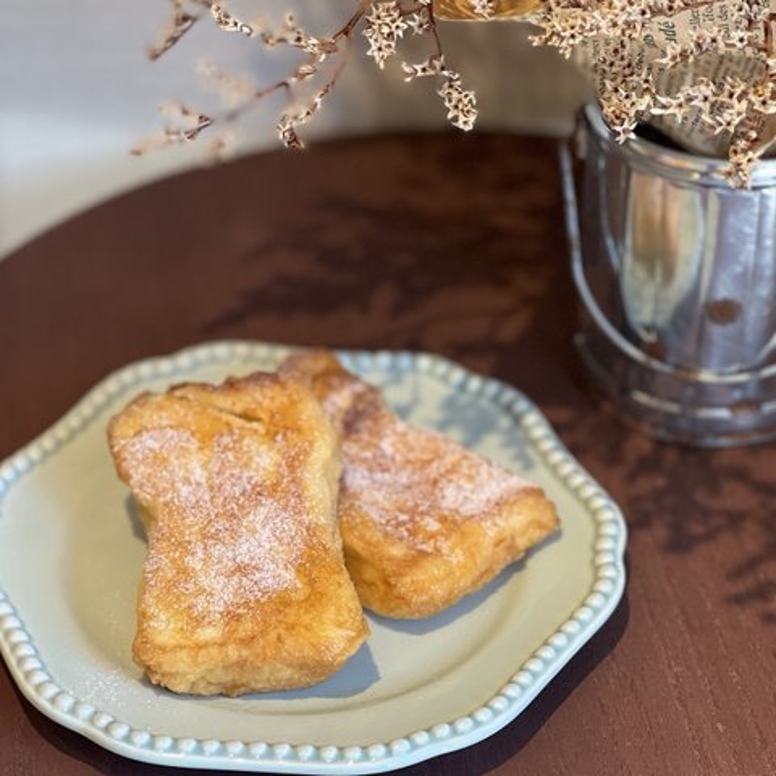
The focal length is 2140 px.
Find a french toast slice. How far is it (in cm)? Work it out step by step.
Position in the image: (238, 535)
Edges: (215, 387), (261, 691)
Apparent size = √((261 − 215)² + (691 − 387)²) = 307 px
Actual size ≈ 11.6 cm
Distance = focal length × actual size / apparent size = 2140 × 11.6 / 307 = 80.9 cm
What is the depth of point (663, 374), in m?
0.911
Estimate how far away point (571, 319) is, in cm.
98.6
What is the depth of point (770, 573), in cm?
85.7
